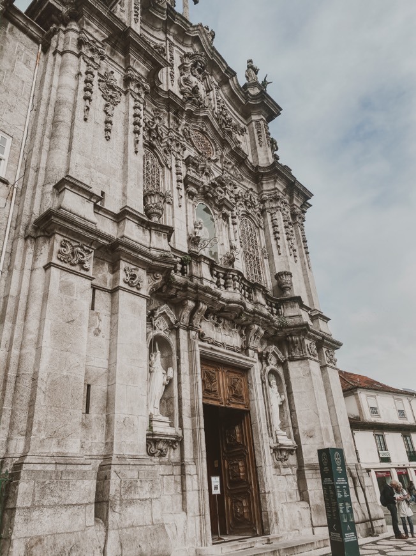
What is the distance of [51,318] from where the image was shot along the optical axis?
785 centimetres

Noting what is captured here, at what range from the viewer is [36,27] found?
11602 mm

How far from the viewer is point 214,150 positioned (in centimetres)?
1706

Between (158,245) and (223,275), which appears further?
(223,275)

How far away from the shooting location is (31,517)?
6.22 meters

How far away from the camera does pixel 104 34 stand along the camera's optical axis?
12.5m

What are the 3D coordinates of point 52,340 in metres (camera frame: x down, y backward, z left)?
(1.12, -7.74, 2.80)

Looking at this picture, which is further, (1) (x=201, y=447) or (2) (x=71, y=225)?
(1) (x=201, y=447)

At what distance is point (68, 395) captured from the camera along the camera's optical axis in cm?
758

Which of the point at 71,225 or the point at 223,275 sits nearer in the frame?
the point at 71,225

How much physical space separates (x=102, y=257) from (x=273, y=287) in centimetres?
910

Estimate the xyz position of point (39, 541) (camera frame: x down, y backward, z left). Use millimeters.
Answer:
(3758, -6141, 2400)

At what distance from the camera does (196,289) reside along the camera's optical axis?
1158cm

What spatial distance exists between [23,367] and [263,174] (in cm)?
1435

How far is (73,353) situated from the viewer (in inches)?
313

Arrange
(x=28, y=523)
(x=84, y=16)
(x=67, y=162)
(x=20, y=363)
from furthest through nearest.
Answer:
(x=84, y=16) > (x=67, y=162) > (x=20, y=363) > (x=28, y=523)

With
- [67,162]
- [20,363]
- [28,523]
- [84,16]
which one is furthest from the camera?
[84,16]

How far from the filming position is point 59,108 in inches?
412

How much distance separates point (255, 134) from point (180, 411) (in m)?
14.8

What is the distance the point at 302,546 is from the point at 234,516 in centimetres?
219

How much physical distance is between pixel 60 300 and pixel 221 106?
14.2 metres

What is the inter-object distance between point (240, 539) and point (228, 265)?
787 cm

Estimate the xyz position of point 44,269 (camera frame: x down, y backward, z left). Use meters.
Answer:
(-0.17, -8.38, 3.17)
